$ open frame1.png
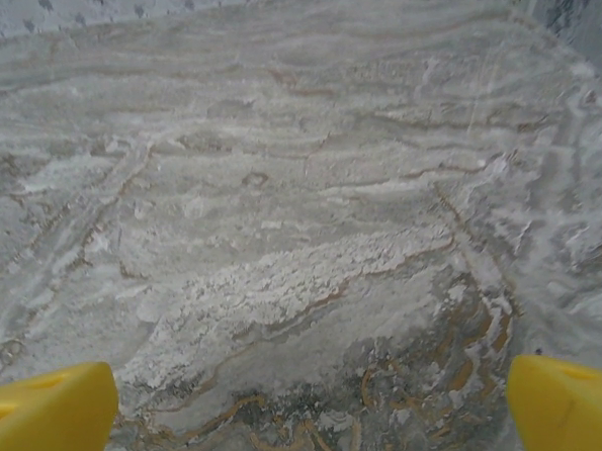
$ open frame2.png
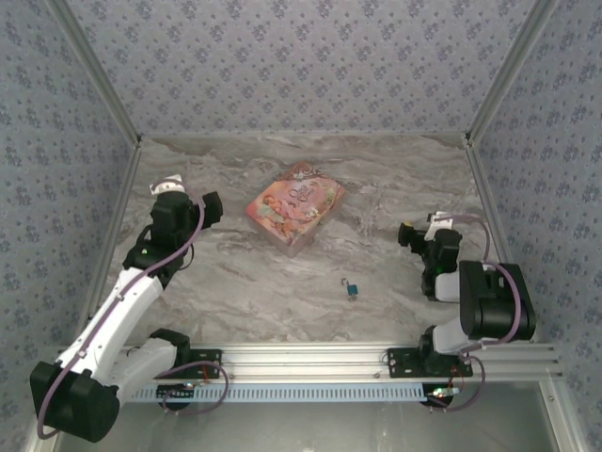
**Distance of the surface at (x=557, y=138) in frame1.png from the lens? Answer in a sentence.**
The distance between the camera and the surface at (x=557, y=138) in frame1.png comes out to 22.1 centimeters.

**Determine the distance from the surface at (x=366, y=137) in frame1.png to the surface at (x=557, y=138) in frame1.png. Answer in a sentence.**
A string stretched from the surface at (x=366, y=137) in frame1.png to the surface at (x=557, y=138) in frame1.png would measure 10.9 centimeters.

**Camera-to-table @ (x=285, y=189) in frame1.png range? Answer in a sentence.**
Judging by eye, the table @ (x=285, y=189) in frame1.png is 21.4 centimeters from the camera.

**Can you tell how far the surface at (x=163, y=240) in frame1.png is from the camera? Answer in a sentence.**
Looking through the camera, the surface at (x=163, y=240) in frame1.png is about 19.9 centimeters away.

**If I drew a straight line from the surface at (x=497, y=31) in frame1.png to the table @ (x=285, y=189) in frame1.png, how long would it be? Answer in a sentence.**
The vector from the surface at (x=497, y=31) in frame1.png to the table @ (x=285, y=189) in frame1.png has a length of 23.4 centimeters.

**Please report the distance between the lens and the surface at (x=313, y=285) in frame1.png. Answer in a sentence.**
Looking through the camera, the surface at (x=313, y=285) in frame1.png is about 17.3 centimeters away.

